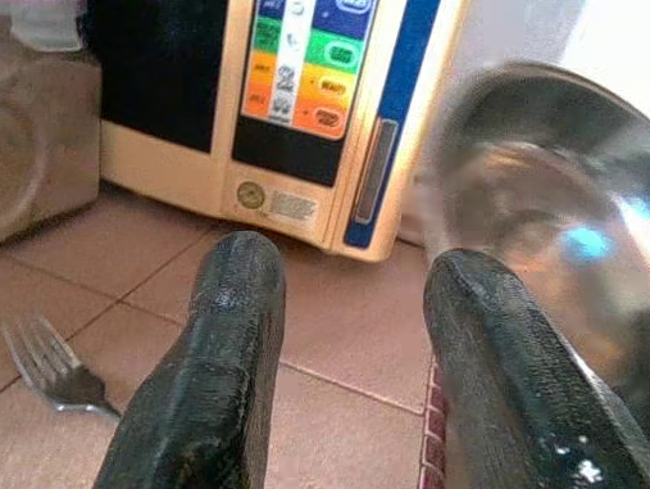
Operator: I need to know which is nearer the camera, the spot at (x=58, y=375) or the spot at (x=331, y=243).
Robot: spot at (x=58, y=375)
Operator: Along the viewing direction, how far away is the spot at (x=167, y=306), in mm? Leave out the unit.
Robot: 302
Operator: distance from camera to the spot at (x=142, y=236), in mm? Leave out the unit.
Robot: 359
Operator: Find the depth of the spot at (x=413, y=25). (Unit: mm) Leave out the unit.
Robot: 293
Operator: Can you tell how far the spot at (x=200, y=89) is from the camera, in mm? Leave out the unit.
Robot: 330
